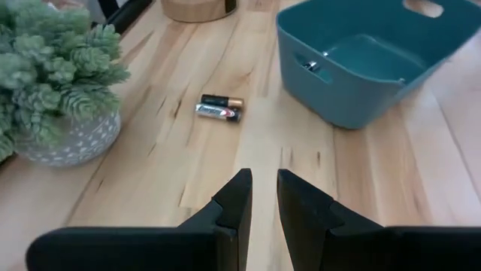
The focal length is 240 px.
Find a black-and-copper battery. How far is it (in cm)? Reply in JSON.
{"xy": [221, 101], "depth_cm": 27.1}
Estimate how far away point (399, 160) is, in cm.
23.4
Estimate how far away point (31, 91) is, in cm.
15.5
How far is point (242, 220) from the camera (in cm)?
6.5
